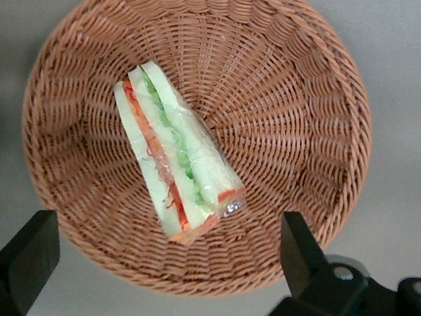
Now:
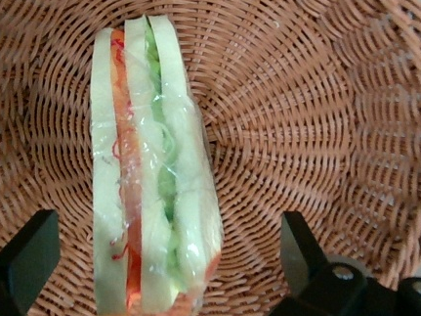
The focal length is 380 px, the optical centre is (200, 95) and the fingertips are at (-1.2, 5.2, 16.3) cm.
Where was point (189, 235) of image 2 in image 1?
[203, 181]
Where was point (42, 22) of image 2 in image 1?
[78, 93]
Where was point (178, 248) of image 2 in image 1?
[200, 191]
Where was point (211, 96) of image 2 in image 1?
[199, 99]
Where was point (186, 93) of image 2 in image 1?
[178, 104]
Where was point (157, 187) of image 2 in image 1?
[178, 162]
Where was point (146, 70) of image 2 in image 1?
[150, 99]
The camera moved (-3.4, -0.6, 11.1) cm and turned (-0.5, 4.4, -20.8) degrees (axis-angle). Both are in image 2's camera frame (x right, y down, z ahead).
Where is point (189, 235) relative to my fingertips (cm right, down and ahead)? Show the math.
Same point in image 1: (203, 181)
Lens distortion: small
With the camera's turn undone = (203, 181) rotated by (0.5, -4.4, 20.8) degrees = (144, 168)
Shift in y = 168 - 235 = -67 px
Pixels from centre = 168 - 95 = 73 px
Depth = (focal length * move down - pixels from centre * move ahead) / shift = (380 * (-0.6) - 73 * 11.1) / (-67) = (-228 - 810.3) / (-67) = -1038.3 / (-67) = 15.5 cm
Right of the camera = (x - centre x) * depth / focal length = (189 - 200) * 15.5 / 380 = -0.4 cm
Down from the camera = (y - centre y) * depth / focal length = (235 - 95) * 15.5 / 380 = 5.7 cm
From the fingertips = (right, down, depth) - fingertips = (-0.4, 5.7, 15.5) - (-1.2, 5.2, 16.3) = (0.8, 0.5, -0.8) cm
Would closing now pinch that exact spot? yes
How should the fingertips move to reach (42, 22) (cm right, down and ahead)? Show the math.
Same point in image 1: (78, 93)
Lens distortion: small, but the parallax is too slight for a reliable depth
Depth by eye ~ 23.3 cm
Right of the camera = (x - centre x) * depth / focal length = (42 - 200) * 23.3 / 380 = -9.7 cm
Down from the camera = (y - centre y) * depth / focal length = (22 - 95) * 23.3 / 380 = -4.5 cm
From the fingertips = (right, down, depth) - fingertips = (-9.7, -4.5, 23.3) - (-1.2, 5.2, 16.3) = (-8.5, -9.7, 7.0) cm
Would closing now pinch that exact spot? no
